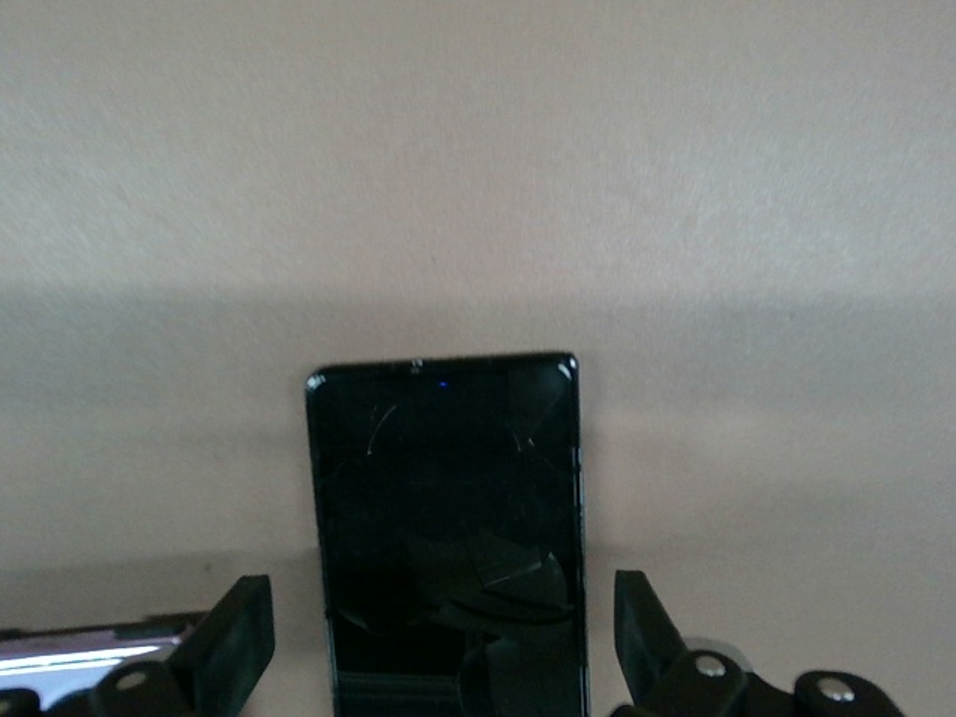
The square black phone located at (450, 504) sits 1.1 in from the gripper's fingertips.
